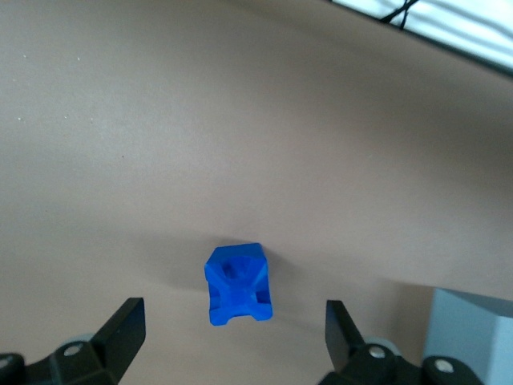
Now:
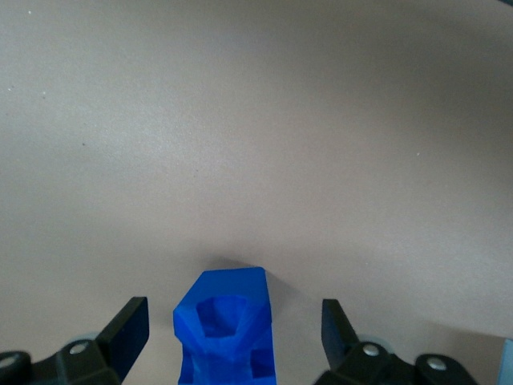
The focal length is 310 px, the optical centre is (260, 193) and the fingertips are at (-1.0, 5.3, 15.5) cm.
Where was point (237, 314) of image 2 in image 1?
[245, 266]
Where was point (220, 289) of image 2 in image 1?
[231, 254]
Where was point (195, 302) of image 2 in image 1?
[216, 261]
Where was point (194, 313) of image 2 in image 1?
[218, 265]
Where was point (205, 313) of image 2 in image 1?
[224, 266]
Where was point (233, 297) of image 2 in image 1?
[242, 257]
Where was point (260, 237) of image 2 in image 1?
[257, 221]
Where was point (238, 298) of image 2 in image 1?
[245, 257]
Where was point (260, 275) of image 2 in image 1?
[259, 247]
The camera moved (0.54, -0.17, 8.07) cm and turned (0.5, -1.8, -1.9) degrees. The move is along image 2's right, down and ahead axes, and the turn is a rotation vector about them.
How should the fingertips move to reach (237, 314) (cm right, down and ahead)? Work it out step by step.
In image 1: (245, 266)
Lens distortion: small
Corrected for the turn = (245, 266) rotated by (-0.5, 1.8, 1.9) degrees = (252, 268)
Shift in y = 268 - 314 = -46 px
Pixels from centre = 268 - 193 = 75 px
Depth = (focal length * move down - pixels from centre * move ahead) / shift = (310 * (-0.17) - 75 * 8.07) / (-46) = (-52.7 - 605.25) / (-46) = -657.95 / (-46) = 14.3 cm
Right of the camera = (x - centre x) * depth / focal length = (237 - 260) * 14.3 / 310 = -1.1 cm
Down from the camera = (y - centre y) * depth / focal length = (314 - 193) * 14.3 / 310 = 5.6 cm
Offset = (right, down, depth) - fingertips = (-1.1, 5.6, 14.3) - (-1.0, 5.3, 15.5) = (-0.1, 0.3, -1.2) cm
Between the fingers? yes
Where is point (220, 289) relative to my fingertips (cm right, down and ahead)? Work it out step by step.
In image 1: (231, 254)
Lens distortion: small
Corrected for the turn = (231, 254) rotated by (-0.5, 1.8, 1.9) degrees = (239, 256)
Shift in y = 256 - 289 = -33 px
Pixels from centre = 256 - 193 = 63 px
Depth = (focal length * move down - pixels from centre * move ahead) / shift = (310 * (-0.17) - 63 * 8.07) / (-33) = (-52.7 - 508.41) / (-33) = -561.11 / (-33) = 17.0 cm
Right of the camera = (x - centre x) * depth / focal length = (220 - 260) * 17.0 / 310 = -2.2 cm
Down from the camera = (y - centre y) * depth / focal length = (289 - 193) * 17.0 / 310 = 5.3 cm
Offset = (right, down, depth) - fingertips = (-2.2, 5.3, 17.0) - (-1.0, 5.3, 15.5) = (-1.2, 0.0, 1.5) cm
Between the fingers? maybe
